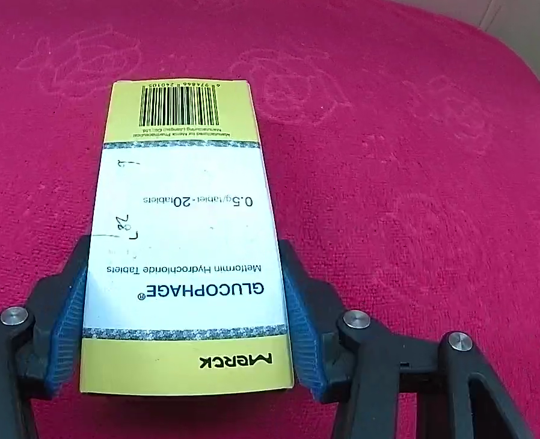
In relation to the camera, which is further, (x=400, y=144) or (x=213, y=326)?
(x=400, y=144)

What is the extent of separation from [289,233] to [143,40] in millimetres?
140

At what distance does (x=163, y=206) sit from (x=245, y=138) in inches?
1.55

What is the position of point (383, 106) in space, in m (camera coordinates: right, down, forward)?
(0.067, -0.061, 0.199)

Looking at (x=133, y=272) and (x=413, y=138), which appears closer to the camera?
(x=133, y=272)

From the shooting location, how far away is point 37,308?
0.074 m

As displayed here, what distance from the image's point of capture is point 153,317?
3.65 inches

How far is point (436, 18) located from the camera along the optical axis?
28.2cm

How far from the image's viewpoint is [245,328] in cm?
9.7

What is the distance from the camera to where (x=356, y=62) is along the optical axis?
0.216 metres

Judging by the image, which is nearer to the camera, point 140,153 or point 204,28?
point 140,153

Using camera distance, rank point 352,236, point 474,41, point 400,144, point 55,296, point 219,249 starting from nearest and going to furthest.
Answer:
point 55,296 → point 219,249 → point 352,236 → point 400,144 → point 474,41

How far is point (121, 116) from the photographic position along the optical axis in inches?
4.85

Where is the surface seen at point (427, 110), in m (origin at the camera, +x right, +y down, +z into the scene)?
(0.099, -0.061, 0.206)

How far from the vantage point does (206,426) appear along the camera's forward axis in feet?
0.353

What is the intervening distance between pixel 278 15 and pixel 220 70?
7.9 centimetres

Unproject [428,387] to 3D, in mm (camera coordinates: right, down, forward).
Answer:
(41, 42, 80)

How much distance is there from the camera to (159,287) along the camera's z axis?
0.097 meters

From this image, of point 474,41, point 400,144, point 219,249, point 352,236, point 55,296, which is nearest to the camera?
point 55,296

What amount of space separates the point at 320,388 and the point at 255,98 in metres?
0.145

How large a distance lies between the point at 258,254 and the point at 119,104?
7.7cm

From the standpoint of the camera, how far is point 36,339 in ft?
0.218
